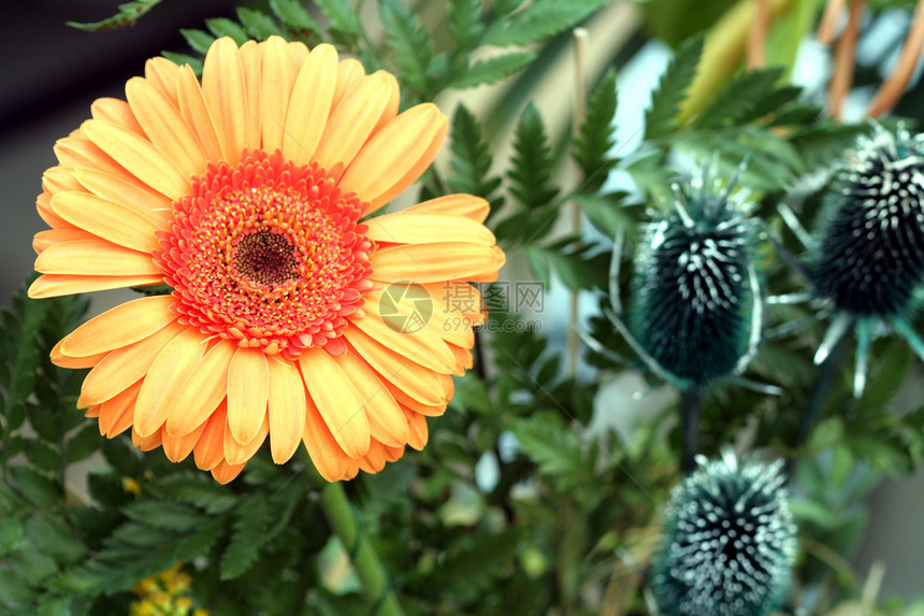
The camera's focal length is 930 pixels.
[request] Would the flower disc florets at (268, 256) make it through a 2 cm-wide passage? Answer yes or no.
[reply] No
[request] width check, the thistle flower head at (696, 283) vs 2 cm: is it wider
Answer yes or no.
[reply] Yes
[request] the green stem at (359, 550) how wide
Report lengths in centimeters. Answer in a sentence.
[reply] That'd be about 0.6 cm.
